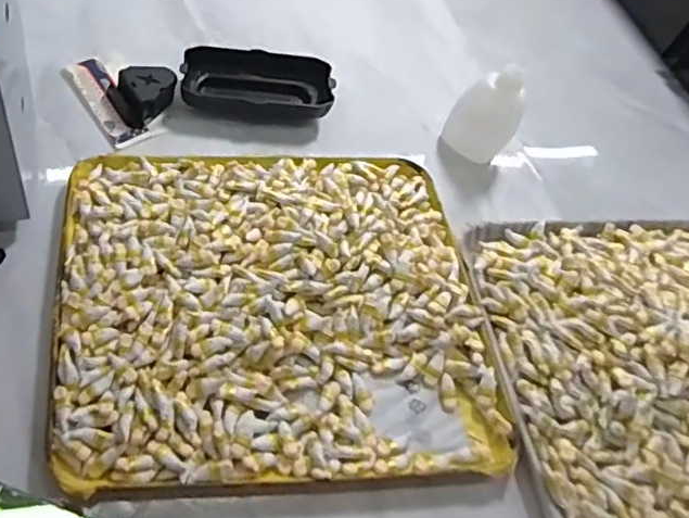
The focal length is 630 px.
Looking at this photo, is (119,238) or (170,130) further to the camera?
(170,130)

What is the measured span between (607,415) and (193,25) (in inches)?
15.06

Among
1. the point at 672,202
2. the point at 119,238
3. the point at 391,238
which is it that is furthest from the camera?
the point at 672,202

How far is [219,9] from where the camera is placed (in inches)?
19.96

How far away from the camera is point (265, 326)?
36.0 cm

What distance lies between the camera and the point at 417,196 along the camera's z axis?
44.6 centimetres

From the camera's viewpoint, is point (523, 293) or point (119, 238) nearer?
point (119, 238)

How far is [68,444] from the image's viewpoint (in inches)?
12.28

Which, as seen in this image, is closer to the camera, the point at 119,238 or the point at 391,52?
the point at 119,238

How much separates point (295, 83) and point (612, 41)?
30.0cm

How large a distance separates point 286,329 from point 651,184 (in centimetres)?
29.8

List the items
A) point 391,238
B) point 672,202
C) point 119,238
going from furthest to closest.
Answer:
point 672,202, point 391,238, point 119,238

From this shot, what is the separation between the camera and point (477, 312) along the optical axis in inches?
15.99

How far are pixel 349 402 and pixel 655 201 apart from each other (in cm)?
27.3

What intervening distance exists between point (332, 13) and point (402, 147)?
150 mm

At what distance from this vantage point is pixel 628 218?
0.480 metres

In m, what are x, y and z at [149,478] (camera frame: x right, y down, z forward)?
(-0.098, 0.106, 0.321)

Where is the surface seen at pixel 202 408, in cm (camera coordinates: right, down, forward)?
(-7.5, 7.5, 33.7)

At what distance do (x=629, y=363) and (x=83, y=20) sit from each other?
439mm

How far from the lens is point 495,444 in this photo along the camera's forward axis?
1.258 feet

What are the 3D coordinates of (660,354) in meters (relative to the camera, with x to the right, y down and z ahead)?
(0.168, 0.047, 0.417)

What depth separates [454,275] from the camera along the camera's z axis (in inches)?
16.42

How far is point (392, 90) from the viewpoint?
0.505m
